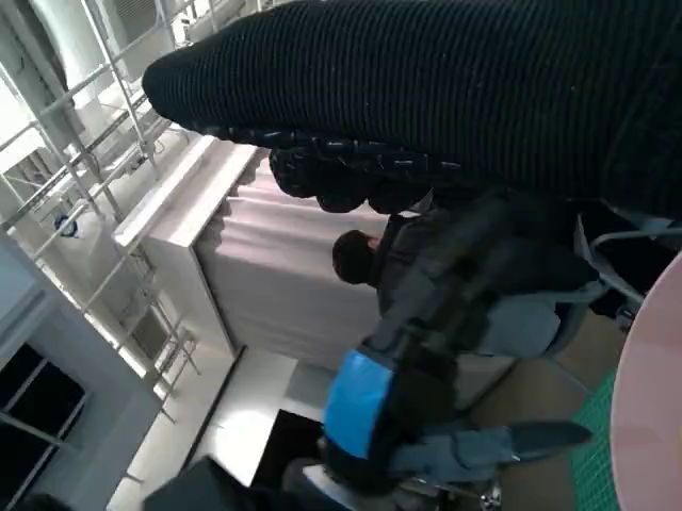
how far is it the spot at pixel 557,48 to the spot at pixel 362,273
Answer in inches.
~49.3 in
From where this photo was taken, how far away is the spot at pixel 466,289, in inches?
Close to 7.8 in.
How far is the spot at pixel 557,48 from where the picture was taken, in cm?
That's 6.9 cm.
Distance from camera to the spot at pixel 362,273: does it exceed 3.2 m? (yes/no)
no
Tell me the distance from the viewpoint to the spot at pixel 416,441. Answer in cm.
The spot at pixel 416,441 sits about 20.3 cm away.
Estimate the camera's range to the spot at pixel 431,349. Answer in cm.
Around 19.7 cm.
